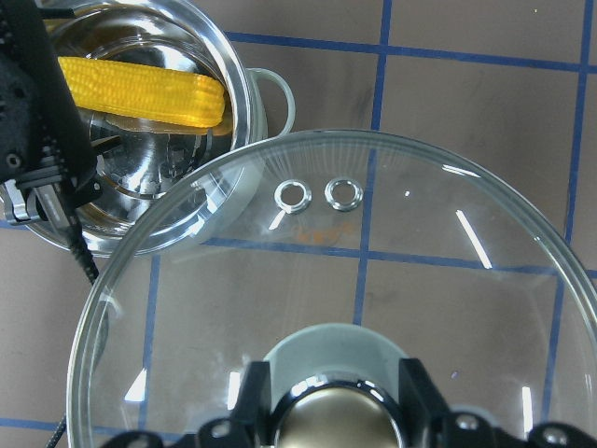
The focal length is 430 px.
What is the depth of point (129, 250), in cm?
20.9
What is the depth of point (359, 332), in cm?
16.2
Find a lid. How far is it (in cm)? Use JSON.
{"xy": [380, 232], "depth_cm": 49.7}
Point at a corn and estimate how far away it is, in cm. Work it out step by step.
Pixel: (117, 88)
Endpoints: (136, 116), (144, 65)
Size in pixels = √((144 − 136)² + (116 − 65)²) = 52 px
Physical size ≈ 4.9 cm
Distance = focal length × physical size ÷ size in pixels = 430 × 4.9 ÷ 52 = 40.5 cm
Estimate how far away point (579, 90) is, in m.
0.498
